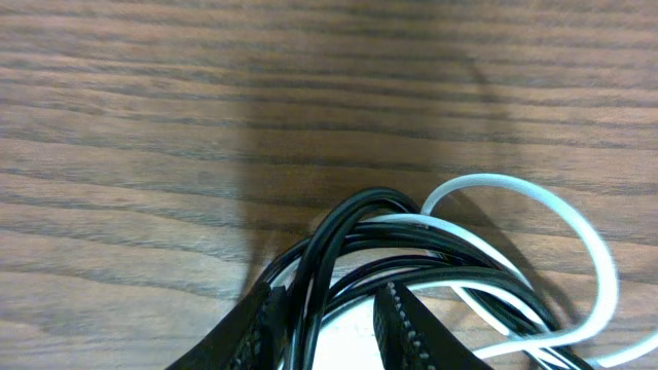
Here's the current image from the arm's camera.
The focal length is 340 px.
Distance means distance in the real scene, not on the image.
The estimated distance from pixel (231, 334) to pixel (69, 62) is 11 cm.
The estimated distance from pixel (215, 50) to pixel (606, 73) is 14 cm.
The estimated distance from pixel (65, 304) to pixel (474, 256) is 15 cm.
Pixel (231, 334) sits 7 cm from the camera.
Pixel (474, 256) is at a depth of 11 cm.
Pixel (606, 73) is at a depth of 12 cm.
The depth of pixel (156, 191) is 12 cm.
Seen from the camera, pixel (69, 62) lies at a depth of 11 cm.
